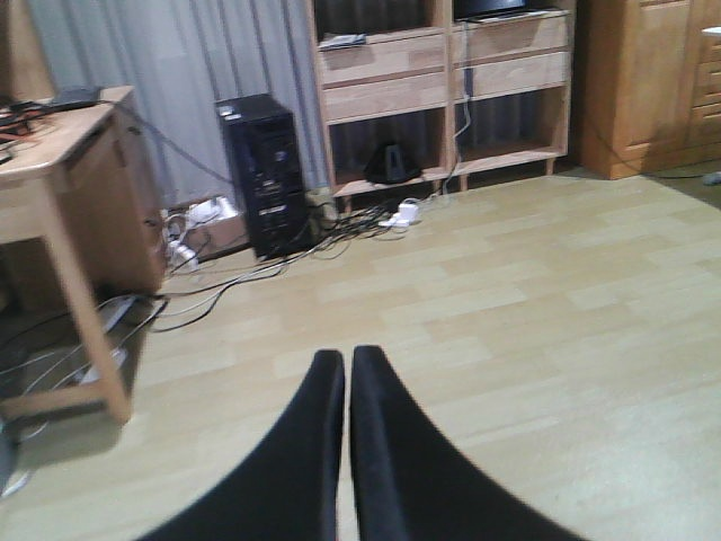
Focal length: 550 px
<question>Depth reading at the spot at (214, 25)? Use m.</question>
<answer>2.59 m</answer>
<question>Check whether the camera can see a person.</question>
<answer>no</answer>
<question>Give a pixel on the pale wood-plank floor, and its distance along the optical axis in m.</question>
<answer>(541, 293), 1.86 m</answer>
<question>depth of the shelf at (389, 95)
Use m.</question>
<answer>2.46 m</answer>
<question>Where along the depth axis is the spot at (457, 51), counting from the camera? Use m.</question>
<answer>2.44 m</answer>
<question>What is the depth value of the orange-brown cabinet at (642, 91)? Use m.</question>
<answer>2.50 m</answer>
